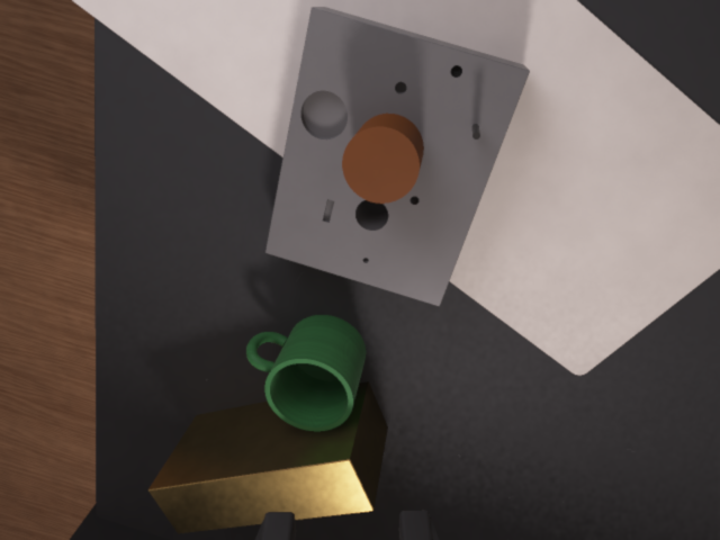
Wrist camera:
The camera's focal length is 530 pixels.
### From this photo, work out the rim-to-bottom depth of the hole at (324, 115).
7mm

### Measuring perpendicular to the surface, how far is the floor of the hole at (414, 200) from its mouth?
10mm

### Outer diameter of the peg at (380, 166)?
51mm

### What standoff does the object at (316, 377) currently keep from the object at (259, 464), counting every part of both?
7mm

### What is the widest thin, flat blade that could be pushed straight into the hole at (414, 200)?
7mm

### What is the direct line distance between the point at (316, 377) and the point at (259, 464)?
101mm

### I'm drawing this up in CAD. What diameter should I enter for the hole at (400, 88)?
8mm

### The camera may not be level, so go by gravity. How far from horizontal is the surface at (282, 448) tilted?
90 degrees

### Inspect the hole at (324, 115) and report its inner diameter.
35mm

